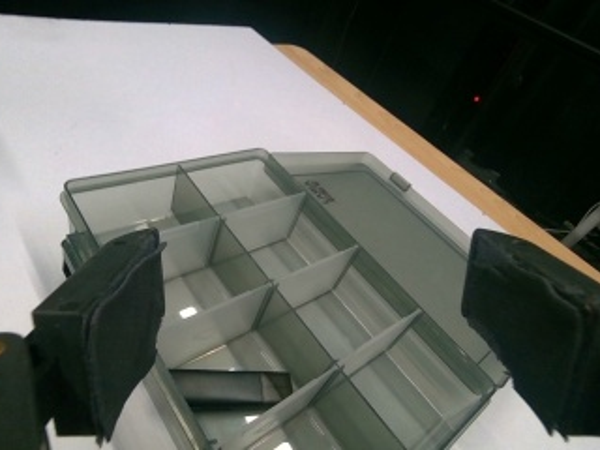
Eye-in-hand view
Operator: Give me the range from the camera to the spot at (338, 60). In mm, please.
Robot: 1541 millimeters
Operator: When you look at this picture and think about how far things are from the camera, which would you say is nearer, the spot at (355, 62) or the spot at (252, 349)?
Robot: The spot at (252, 349)
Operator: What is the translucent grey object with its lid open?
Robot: It is a plastic organizer box split into compartments.
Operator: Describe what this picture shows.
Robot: An open, see-through grey compartment box sits on a white surface between two dark gripper fingers, with a dark piece lying in one of its compartments.
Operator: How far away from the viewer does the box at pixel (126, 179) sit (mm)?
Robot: 219 millimeters
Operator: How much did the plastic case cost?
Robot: Can't tell from the photo.
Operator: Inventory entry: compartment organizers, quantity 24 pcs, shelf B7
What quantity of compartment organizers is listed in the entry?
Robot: 24 pcs
